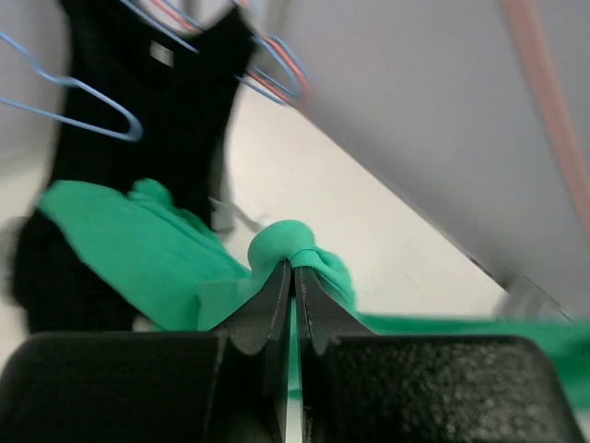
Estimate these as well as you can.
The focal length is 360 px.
**The spot at [358, 71] is how far from the camera?
a: 1120 mm
b: 717 mm**
b

**Need the camera-distance difference: the spot at [18, 203] minus the spot at [154, 285].
a: 84 mm
b: 278 mm
c: 153 mm
d: 505 mm**
a

**How far back from the lens is the spot at [230, 13]?
a: 944 mm
b: 1643 mm
c: 312 mm
d: 543 mm**
c

**Tell me the distance from the camera to the spot at [148, 14].
a: 381 mm
b: 741 mm
c: 1440 mm**
a

**Estimate depth: the spot at [555, 158].
a: 301 mm
b: 1023 mm
c: 555 mm
d: 1887 mm**
c

